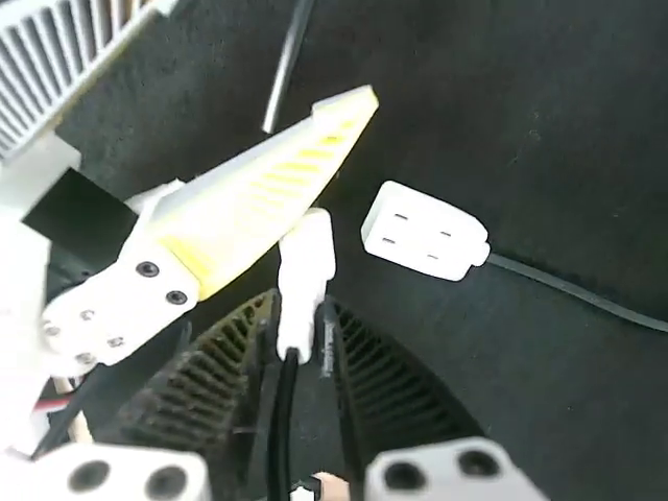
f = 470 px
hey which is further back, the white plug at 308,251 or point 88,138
The more distant is point 88,138.
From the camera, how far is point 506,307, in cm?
Point 506,307 sits about 23.2 cm away.
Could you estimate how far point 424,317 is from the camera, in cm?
Roughly 23.6 cm.
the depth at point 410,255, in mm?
The depth is 204 mm.
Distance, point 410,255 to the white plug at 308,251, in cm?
It's about 8.5 cm.
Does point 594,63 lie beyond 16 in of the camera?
No
